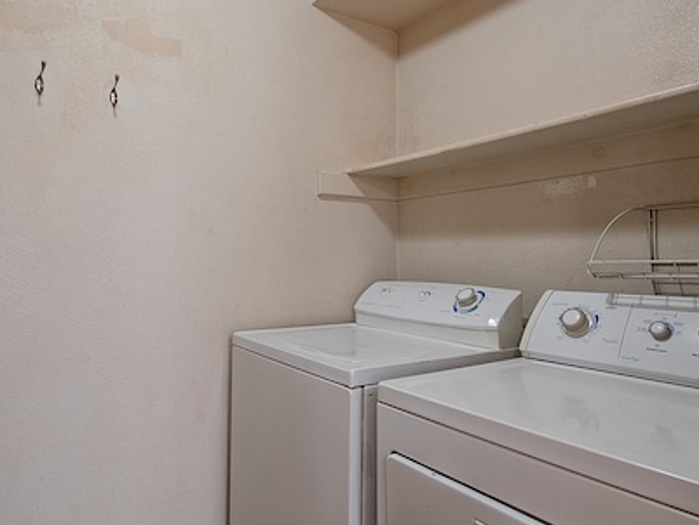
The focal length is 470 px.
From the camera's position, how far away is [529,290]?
1595 millimetres

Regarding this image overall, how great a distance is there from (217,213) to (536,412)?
1.13 metres

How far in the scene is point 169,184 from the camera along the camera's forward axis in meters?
1.46

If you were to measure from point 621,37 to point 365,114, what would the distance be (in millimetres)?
920

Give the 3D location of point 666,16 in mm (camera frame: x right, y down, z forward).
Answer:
(821, -644, 1287)

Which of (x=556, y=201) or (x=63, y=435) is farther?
(x=556, y=201)

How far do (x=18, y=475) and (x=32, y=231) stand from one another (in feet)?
2.16

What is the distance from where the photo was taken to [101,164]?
1.35m

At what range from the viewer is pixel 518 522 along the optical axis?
73 centimetres

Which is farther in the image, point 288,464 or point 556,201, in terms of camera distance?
point 556,201

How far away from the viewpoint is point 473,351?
1.31 meters

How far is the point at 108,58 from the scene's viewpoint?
1352mm

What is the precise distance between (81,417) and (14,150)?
768 millimetres

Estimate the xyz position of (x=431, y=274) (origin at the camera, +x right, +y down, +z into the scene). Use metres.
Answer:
(0.32, 0.05, 1.92)

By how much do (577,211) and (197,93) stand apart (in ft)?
4.11

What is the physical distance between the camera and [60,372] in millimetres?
1288

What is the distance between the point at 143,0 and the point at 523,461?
5.20 feet

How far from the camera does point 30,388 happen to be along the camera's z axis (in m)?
1.24

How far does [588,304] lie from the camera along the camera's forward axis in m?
1.25

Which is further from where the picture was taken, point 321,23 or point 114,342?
point 321,23

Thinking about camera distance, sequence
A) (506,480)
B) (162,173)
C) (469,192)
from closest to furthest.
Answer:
1. (506,480)
2. (162,173)
3. (469,192)

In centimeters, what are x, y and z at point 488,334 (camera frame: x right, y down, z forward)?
(37, 19, 134)

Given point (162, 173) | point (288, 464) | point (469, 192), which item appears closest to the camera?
point (288, 464)
